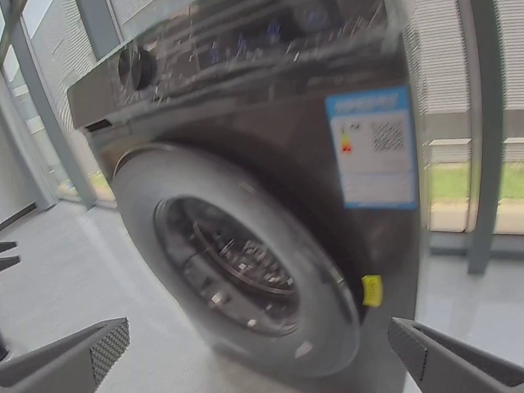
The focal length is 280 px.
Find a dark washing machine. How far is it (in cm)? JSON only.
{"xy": [252, 129], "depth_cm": 27.8}
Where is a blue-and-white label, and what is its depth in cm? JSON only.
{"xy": [370, 123], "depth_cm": 21.3}
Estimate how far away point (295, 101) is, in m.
0.238
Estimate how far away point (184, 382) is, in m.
0.715
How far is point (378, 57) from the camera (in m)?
0.184
